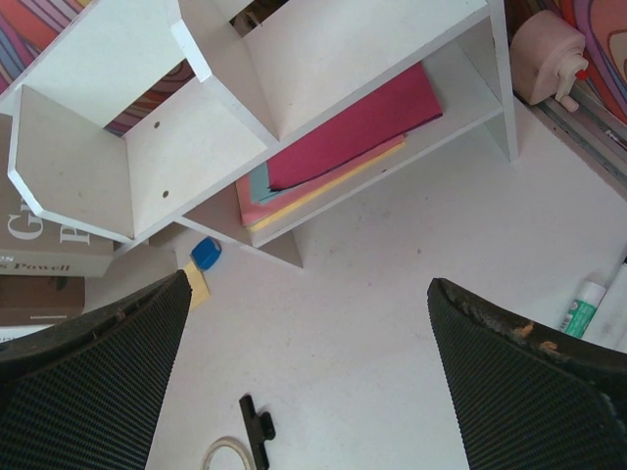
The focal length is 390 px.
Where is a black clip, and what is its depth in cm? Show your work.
Position in the image: (260, 428)
Edges: (248, 434), (274, 427)
Span in the image = √((274 − 248)² + (434 − 427)²) = 27 px
True span ≈ 3.9 cm
Depth = focal length × true span / span in the image = 390 × 3.9 / 27 = 56.3 cm
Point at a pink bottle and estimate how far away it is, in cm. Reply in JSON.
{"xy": [547, 46], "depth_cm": 42.2}
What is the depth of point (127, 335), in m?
0.100
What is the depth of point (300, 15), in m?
0.359
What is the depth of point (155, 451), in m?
0.621
